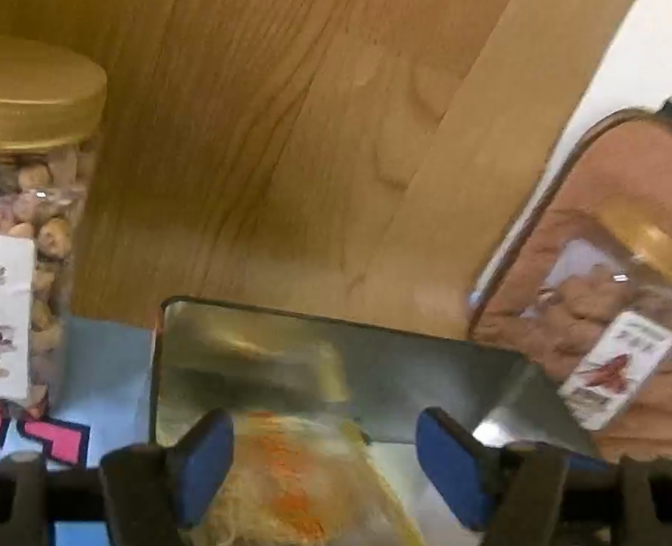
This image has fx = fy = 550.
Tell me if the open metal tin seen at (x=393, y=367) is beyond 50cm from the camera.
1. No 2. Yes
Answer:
1. No
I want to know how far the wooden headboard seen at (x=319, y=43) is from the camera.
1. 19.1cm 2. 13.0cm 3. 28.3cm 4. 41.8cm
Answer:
3. 28.3cm
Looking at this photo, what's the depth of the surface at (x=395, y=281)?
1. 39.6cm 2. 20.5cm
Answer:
1. 39.6cm
